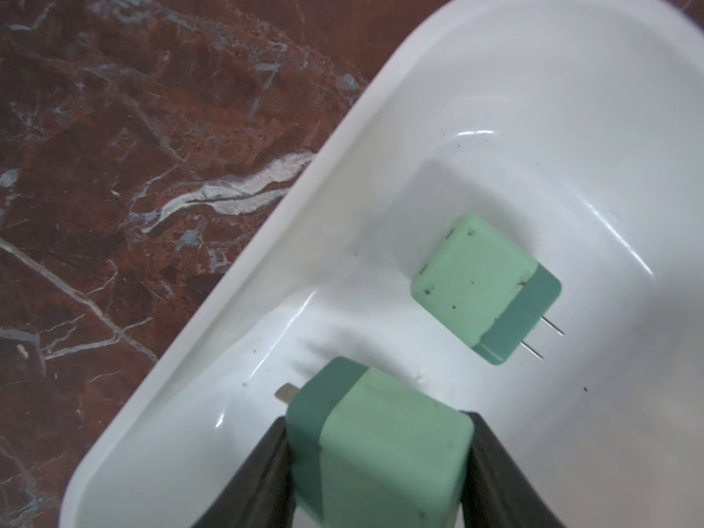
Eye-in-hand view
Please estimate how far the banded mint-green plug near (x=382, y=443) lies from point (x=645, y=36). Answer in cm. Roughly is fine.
11 cm

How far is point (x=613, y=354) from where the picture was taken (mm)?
126 mm

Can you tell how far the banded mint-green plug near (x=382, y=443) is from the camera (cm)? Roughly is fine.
7 cm

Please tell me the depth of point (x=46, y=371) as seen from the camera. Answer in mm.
187 mm

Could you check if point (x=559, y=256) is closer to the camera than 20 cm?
yes

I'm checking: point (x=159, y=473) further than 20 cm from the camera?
no

